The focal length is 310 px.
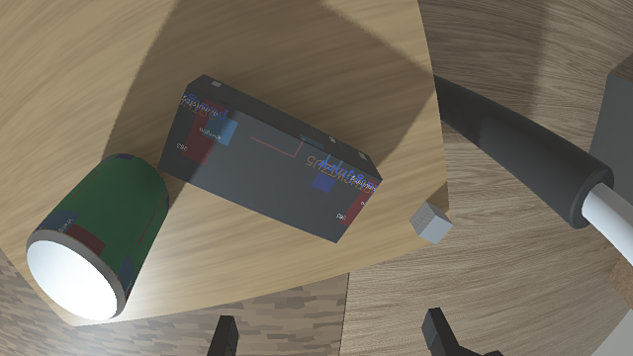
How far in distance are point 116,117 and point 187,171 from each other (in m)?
0.085

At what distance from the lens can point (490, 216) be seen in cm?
115.9

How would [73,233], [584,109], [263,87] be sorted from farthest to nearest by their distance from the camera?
1. [584,109]
2. [263,87]
3. [73,233]

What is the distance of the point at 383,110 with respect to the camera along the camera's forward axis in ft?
0.732

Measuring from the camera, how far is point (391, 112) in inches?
8.83

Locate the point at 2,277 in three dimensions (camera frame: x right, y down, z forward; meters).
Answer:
(-0.456, 0.144, 0.272)

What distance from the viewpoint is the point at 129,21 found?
17.2 cm

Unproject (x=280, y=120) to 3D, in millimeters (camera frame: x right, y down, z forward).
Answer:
(-23, -37, 196)

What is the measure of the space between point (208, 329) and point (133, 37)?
31.7 cm

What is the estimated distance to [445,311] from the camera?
144.0cm

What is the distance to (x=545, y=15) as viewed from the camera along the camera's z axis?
0.781 meters

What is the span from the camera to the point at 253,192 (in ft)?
0.650

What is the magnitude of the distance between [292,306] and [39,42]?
34.9 centimetres

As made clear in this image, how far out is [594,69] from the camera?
34.74 inches

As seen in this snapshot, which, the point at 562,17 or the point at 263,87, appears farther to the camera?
the point at 562,17

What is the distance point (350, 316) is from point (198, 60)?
4.581 ft
